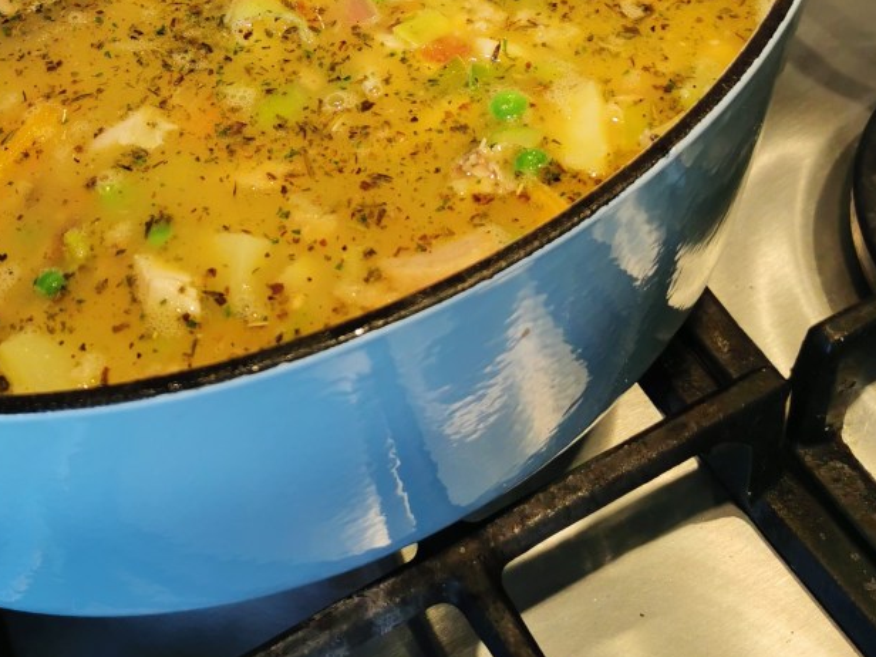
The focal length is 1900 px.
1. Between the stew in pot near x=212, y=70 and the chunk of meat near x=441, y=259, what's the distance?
around 0.085 metres
